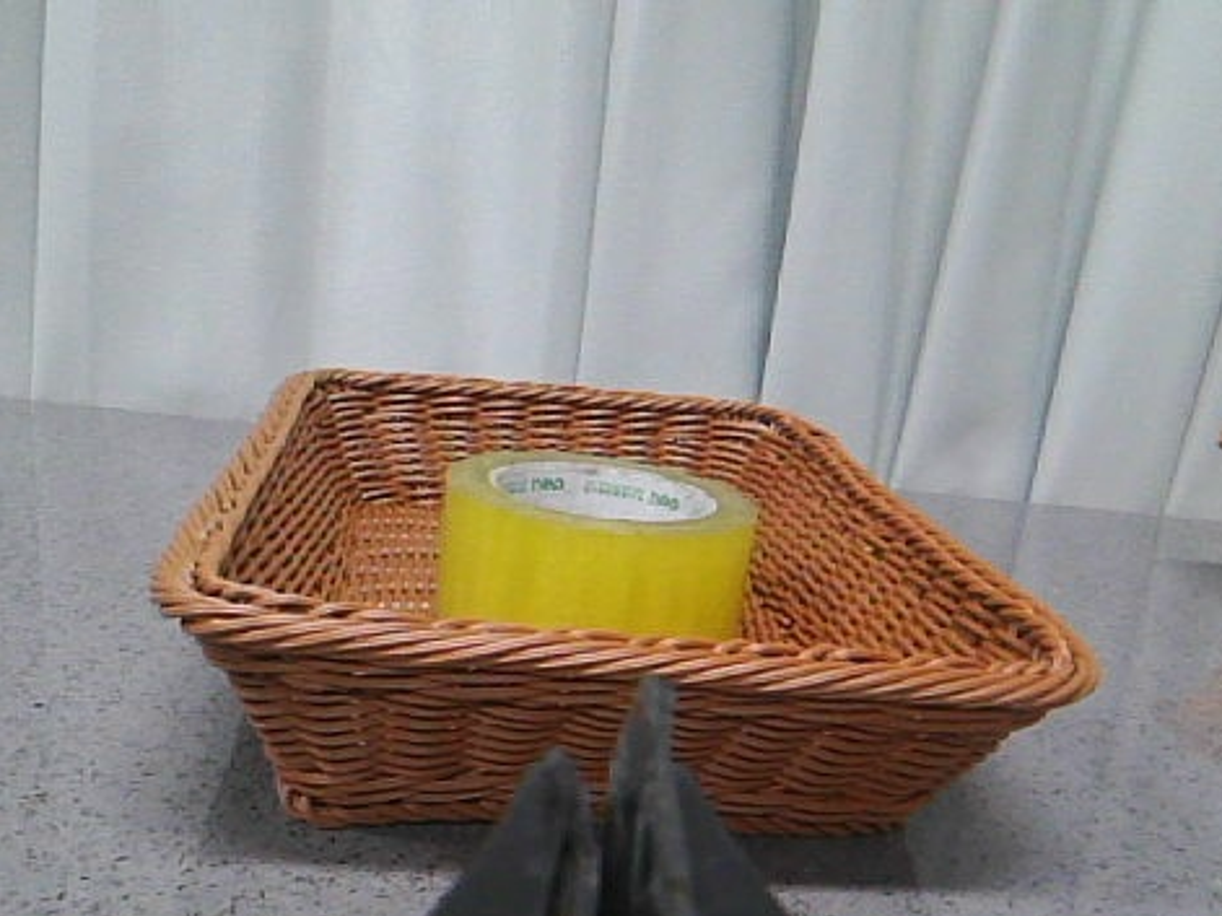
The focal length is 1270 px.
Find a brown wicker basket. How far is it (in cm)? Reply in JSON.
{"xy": [878, 681], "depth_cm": 30.2}
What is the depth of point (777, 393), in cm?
78.9
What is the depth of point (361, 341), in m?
0.762
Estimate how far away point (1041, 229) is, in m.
0.785
